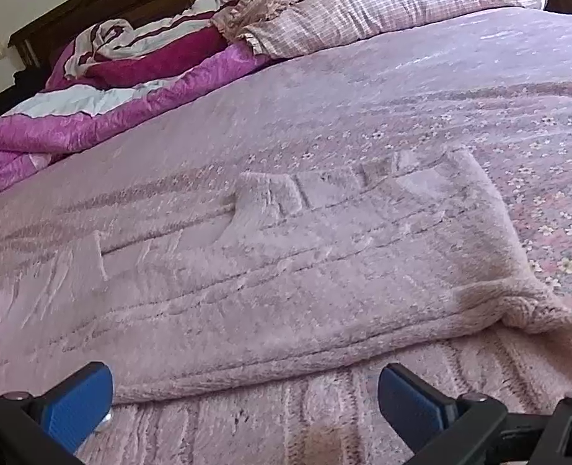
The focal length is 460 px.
**Question:** I want to know how far point (515, 142) is from the camera. Tell me briefly.
**Answer:** Around 343mm.

**Question:** Check if point (279, 154) is closer to camera than the pale pink sweater at pixel (306, 270).
**Answer:** no

**Question:** I want to know how far point (160, 174) is from the camera. Tell me briefly.
**Answer:** 579mm, roughly.

